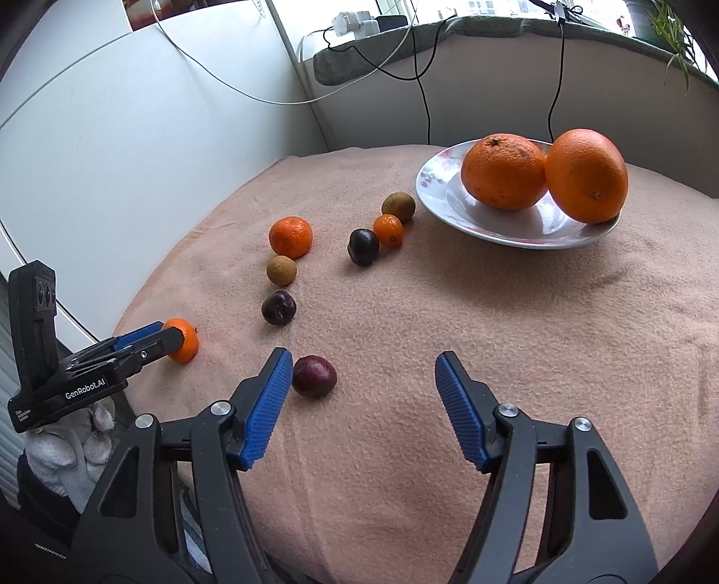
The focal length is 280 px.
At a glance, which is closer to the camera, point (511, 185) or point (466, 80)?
point (511, 185)

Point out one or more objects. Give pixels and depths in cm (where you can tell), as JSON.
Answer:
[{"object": "dark red plum", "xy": [315, 376], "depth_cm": 13.9}, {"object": "pink cloth", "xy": [450, 315], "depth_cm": 15.6}, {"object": "brownish round fruit", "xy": [398, 207], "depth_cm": 22.5}, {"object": "plate", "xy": [508, 234]}]

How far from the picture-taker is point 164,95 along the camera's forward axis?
269 millimetres

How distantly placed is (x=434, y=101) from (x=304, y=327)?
1.467 feet

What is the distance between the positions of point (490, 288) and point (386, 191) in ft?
0.56

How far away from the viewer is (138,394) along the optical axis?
0.18 metres

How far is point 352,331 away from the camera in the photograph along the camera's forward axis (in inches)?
6.74

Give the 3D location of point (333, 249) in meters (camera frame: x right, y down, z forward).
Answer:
(-0.025, -0.030, 0.244)

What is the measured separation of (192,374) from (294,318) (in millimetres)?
100

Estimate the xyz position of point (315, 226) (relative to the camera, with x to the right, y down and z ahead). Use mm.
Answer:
(-48, -60, 283)

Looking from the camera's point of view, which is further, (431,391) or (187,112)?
(187,112)

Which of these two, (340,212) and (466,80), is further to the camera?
(466,80)

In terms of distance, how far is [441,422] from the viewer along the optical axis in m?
0.12

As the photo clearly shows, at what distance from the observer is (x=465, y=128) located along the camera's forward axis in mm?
412

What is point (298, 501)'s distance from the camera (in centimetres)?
10.4

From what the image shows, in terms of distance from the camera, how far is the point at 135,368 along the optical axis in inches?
5.37

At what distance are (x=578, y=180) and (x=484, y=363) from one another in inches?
4.77

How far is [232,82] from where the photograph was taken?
0.36 metres
